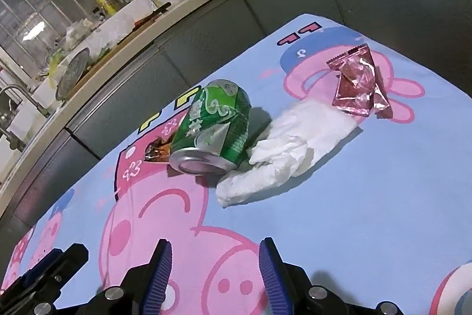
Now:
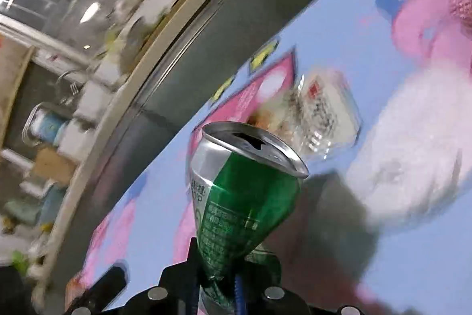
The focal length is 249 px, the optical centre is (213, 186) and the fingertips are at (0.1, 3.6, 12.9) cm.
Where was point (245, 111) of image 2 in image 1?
[166, 137]
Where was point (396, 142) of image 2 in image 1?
[271, 143]
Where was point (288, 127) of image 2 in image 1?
[199, 143]
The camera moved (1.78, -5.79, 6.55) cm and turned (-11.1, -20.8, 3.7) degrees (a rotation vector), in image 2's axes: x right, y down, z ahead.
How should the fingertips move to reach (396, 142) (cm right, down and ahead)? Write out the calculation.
In image 1: (271, 143)
Lens distortion: too large to triangulate
Estimated depth ≈ 11.8 cm
Right of the camera ≈ 11.0 cm
Down from the camera ≈ -2.7 cm
From the fingertips = (right, down, depth) − fingertips = (11.0, -2.7, 11.8) − (0.1, 3.6, 12.9) = (10.9, -6.3, -1.1) cm
Would closing now pinch that exact spot? no
